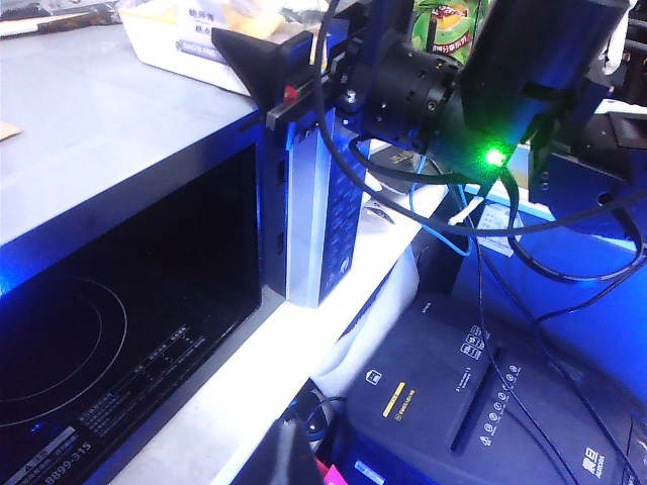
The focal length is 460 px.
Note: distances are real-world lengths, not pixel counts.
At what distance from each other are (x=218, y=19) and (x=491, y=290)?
2.328ft

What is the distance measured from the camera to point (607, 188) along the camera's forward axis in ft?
0.788

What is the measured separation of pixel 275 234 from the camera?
44.1 centimetres

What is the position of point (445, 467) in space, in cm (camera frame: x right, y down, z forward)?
(16.0, 31.6, 65.2)

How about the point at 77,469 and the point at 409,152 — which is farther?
the point at 409,152

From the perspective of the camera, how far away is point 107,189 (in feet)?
0.777

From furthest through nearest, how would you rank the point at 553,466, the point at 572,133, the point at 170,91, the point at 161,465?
1. the point at 553,466
2. the point at 161,465
3. the point at 170,91
4. the point at 572,133

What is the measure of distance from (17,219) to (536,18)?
25.0 centimetres

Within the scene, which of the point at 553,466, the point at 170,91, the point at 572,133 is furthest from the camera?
the point at 553,466

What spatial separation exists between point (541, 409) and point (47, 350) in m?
0.689

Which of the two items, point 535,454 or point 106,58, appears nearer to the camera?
point 106,58

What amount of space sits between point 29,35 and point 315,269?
1.026 feet

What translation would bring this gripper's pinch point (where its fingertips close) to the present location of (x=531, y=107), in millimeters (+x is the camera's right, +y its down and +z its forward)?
(108, -106, 134)

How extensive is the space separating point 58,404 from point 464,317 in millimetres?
682

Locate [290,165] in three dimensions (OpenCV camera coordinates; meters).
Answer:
(-0.035, -0.067, 0.392)

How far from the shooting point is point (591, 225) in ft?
0.844

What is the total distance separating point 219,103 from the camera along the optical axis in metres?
0.317

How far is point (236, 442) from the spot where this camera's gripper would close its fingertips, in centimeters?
35.8

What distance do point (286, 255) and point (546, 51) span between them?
31.2cm

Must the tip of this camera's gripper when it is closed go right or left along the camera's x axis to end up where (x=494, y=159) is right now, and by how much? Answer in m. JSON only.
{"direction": "right", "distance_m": 0.099}

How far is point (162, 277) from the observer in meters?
0.480

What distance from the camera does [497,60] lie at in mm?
224

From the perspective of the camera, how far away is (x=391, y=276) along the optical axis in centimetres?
81.7

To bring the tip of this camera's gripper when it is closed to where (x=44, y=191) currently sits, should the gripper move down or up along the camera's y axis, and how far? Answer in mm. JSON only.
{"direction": "up", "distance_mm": 64}

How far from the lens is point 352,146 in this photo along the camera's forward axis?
374 mm

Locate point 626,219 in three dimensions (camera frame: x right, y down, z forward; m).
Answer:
(0.154, -0.013, 0.242)
